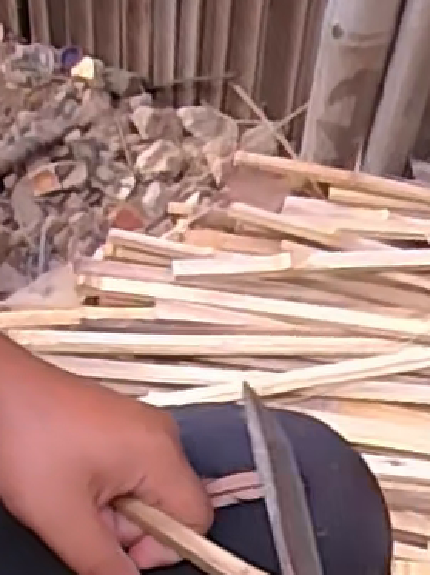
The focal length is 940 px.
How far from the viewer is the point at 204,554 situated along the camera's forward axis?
0.426 meters

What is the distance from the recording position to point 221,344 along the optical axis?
0.961 m

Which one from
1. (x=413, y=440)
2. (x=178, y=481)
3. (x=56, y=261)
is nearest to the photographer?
(x=178, y=481)

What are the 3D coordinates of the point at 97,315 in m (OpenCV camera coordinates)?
(-0.126, 0.030, 1.006)

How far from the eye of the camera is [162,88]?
1.232 meters

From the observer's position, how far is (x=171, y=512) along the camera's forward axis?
438mm

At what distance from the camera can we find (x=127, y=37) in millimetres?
1214

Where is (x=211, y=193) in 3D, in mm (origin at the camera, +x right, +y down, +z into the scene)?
(-5, -110, 1138)

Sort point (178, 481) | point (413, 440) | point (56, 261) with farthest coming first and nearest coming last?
point (56, 261) → point (413, 440) → point (178, 481)

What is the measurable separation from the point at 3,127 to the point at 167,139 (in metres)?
0.208

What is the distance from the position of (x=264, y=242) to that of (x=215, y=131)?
229 millimetres

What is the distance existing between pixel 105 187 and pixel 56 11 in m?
0.252

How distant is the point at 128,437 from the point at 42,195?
0.730 metres

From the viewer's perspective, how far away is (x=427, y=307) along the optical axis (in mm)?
1007

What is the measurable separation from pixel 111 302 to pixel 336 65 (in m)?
0.350

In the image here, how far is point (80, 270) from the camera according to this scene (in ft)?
3.365

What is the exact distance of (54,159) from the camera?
1.158m

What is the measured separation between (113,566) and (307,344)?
577mm

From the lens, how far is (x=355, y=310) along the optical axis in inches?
39.30

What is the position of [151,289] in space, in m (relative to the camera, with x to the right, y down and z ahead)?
(-0.068, 0.002, 1.006)

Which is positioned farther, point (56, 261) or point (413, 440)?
point (56, 261)
